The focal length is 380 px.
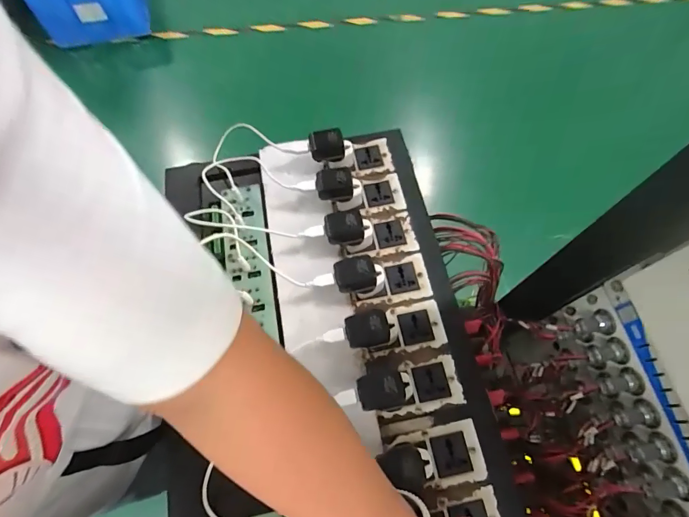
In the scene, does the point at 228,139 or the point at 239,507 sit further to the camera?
the point at 228,139

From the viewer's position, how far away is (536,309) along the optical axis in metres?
0.547

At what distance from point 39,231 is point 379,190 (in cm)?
48.4

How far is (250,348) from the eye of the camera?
214 millimetres

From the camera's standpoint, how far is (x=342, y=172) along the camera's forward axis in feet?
1.721

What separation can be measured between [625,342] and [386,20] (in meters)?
2.416

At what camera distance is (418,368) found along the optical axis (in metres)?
0.463

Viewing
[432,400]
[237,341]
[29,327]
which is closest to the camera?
[29,327]

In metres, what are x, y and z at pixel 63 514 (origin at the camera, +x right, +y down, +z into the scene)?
(-0.287, 0.263, 0.392)

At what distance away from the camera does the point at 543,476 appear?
1.591ft

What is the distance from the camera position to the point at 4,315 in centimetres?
14.9

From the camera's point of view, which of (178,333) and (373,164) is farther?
(373,164)

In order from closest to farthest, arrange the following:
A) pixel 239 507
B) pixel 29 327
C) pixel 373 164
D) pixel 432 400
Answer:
pixel 29 327, pixel 239 507, pixel 432 400, pixel 373 164

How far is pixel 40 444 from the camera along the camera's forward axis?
0.789 ft

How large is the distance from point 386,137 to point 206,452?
0.526 m

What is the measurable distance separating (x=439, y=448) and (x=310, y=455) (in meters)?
0.252

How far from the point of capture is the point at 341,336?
0.440m

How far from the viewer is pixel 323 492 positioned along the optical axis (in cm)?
23.0

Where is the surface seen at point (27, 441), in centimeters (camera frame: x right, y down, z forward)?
(-19.1, 11.1, 23.4)

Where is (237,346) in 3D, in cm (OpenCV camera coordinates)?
(-5.9, 4.9, 21.1)

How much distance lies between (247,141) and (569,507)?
66.1 centimetres

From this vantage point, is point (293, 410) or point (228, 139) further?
point (228, 139)

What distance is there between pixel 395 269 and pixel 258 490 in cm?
34.2
